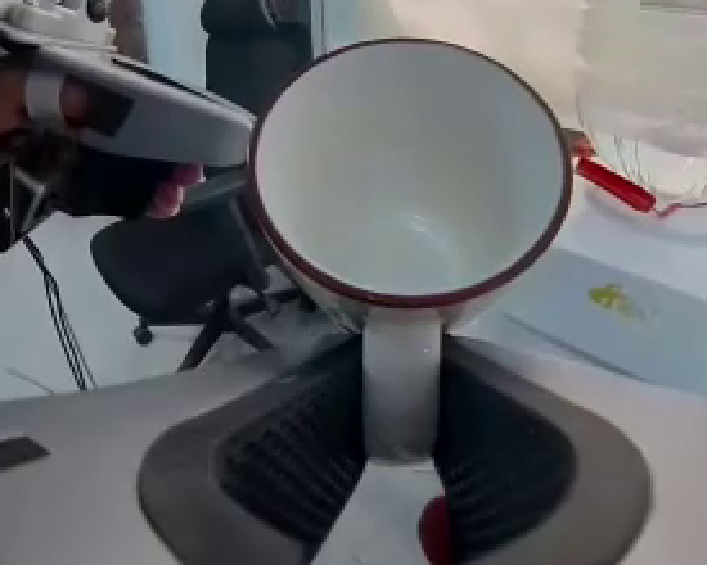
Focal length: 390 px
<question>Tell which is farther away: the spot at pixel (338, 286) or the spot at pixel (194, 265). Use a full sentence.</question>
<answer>Of the spot at pixel (338, 286) and the spot at pixel (194, 265), the one with the larger depth is the spot at pixel (194, 265).</answer>
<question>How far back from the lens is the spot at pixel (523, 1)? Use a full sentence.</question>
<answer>The range from the camera to the spot at pixel (523, 1) is 73.4 cm.</answer>
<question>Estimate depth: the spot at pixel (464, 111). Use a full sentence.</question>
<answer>From the lens, the spot at pixel (464, 111) is about 9.8 cm away.</answer>
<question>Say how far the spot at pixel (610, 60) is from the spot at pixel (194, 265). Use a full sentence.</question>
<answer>As the crow flies, the spot at pixel (610, 60) to the spot at pixel (194, 265) is 98.6 cm.</answer>
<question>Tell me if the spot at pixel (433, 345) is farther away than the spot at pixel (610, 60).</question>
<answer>no</answer>
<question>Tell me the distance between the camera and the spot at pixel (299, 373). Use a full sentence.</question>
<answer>The estimated depth of the spot at pixel (299, 373) from the camera is 9.4 cm.</answer>
